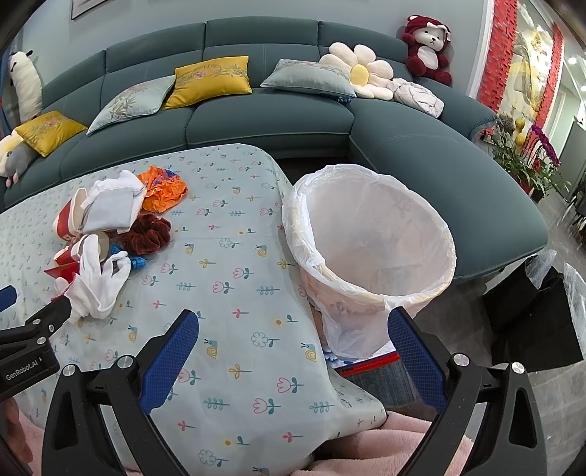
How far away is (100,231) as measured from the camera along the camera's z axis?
244mm

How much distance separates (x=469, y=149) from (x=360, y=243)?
0.77 metres

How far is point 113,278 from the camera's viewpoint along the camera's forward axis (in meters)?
0.22

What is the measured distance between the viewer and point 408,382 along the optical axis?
0.55 metres

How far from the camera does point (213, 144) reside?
2.724 ft

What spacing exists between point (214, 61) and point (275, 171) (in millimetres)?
1009

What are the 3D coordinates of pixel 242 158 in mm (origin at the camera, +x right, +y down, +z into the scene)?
(-104, -163, 455)

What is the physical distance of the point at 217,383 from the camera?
18.0 centimetres

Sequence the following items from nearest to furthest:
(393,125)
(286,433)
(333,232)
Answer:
(286,433)
(333,232)
(393,125)

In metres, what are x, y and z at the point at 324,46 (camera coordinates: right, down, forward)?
(0.203, -1.254, 1.144)

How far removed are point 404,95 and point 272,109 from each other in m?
0.88

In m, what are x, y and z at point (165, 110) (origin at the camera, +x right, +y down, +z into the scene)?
(-0.579, -0.585, 0.840)

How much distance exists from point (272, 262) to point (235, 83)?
3.232ft

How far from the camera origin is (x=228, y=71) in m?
0.90

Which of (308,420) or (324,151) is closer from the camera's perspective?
(308,420)

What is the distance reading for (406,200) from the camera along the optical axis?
14.69 inches

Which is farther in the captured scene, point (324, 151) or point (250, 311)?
point (324, 151)

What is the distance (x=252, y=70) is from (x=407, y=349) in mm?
1438

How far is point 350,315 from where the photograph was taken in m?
0.25

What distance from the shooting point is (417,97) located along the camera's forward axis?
1095 millimetres

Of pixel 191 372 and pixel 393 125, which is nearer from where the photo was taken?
pixel 191 372

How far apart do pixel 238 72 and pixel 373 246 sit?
1.06 metres

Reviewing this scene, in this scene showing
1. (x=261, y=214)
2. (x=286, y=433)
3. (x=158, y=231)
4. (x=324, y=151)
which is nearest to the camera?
(x=286, y=433)
